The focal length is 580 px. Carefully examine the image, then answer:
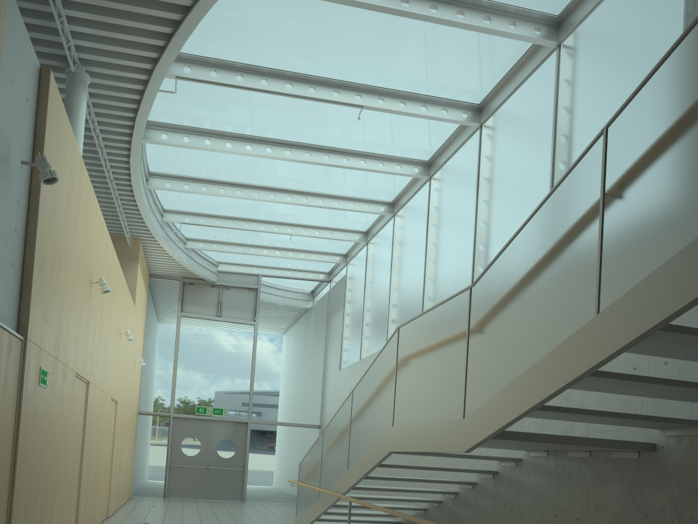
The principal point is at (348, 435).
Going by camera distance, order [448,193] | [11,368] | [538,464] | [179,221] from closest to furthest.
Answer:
[11,368], [538,464], [448,193], [179,221]

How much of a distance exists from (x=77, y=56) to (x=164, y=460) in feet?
33.0

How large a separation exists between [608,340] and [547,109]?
4775 mm

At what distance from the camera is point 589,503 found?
17.0 feet

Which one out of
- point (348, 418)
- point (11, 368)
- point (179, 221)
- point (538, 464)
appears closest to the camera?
point (11, 368)

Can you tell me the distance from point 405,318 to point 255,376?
638cm

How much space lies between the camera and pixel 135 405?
13.7 meters

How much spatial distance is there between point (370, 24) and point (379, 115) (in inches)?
71.9

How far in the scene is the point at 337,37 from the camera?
644 centimetres

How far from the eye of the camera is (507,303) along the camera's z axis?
150 inches

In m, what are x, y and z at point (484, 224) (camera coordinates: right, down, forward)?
(1.77, -2.76, 7.58)

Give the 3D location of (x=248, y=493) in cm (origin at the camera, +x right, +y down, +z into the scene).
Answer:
(-266, 154, 1534)

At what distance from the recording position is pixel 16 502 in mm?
4336

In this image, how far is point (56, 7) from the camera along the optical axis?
16.9 ft

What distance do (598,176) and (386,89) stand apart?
540 centimetres

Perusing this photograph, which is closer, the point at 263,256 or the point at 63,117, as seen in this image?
the point at 63,117

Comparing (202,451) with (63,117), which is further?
(202,451)

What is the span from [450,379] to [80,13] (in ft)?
15.9

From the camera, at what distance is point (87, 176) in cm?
606

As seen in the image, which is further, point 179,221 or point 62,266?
point 179,221

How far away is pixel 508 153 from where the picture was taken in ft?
23.3

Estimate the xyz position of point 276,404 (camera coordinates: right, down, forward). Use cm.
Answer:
(-195, -82, 1559)

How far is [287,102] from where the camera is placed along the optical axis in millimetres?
7719
